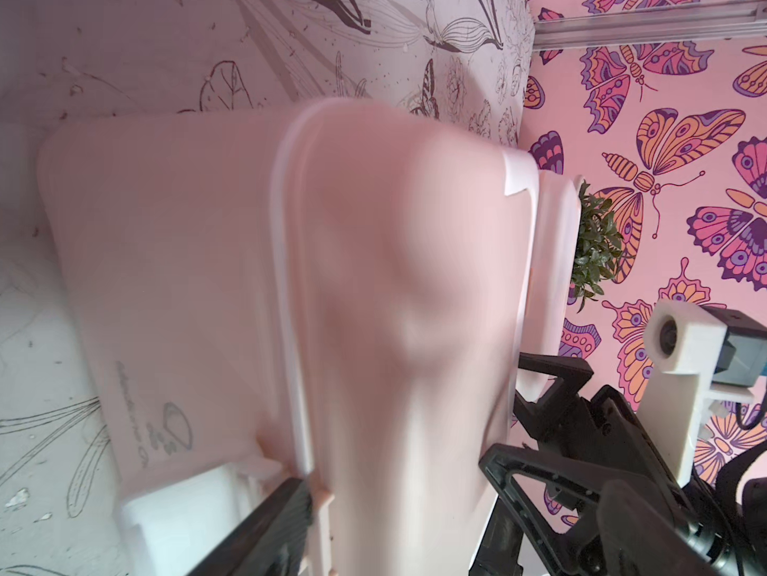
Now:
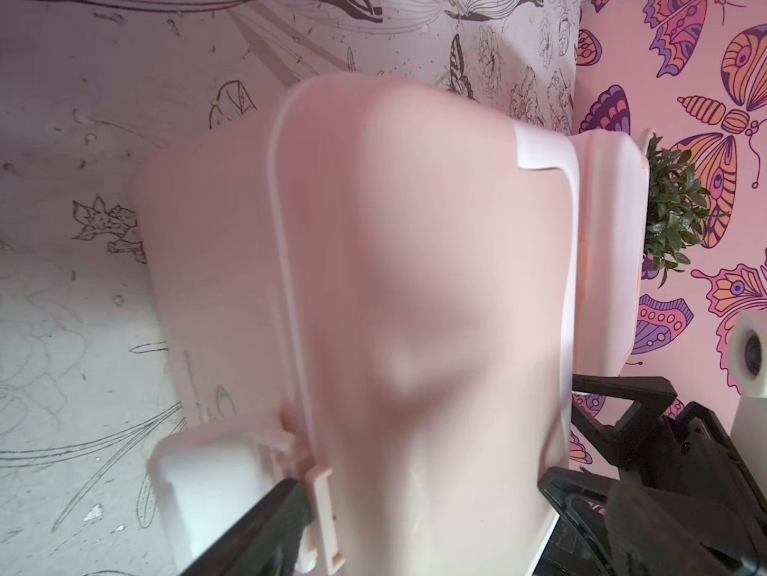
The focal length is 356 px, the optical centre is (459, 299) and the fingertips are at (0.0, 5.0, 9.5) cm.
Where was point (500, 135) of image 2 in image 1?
[496, 169]
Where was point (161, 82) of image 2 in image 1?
[158, 48]
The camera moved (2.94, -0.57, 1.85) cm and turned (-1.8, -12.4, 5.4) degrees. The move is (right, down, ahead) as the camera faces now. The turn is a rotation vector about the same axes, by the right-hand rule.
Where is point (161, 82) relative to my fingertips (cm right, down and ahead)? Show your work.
Match in image 1: (158, 48)
Lens distortion: small
With the camera's turn undone = (158, 48) rotated by (1.8, 12.4, -5.4) degrees = (248, 91)
Shift in x = 248 − 161 = 87 px
Pixels from centre = 248 − 459 = -211 px
Depth = (focal length × move right − pixels from centre × move ahead) / shift = (356 × 2.94 − (-211) × 1.85) / 87 = (1046.64 − (-390.35)) / 87 = 1436.99 / 87 = 16.5 cm
Right of the camera ≈ -13.8 cm
Down from the camera ≈ -9.4 cm
Offset = (right, down, depth) − fingertips = (-13.8, -9.4, 16.5) − (0.0, 5.0, 9.5) = (-13.8, -14.4, 7.0) cm
Is that point where the fingertips would close? no
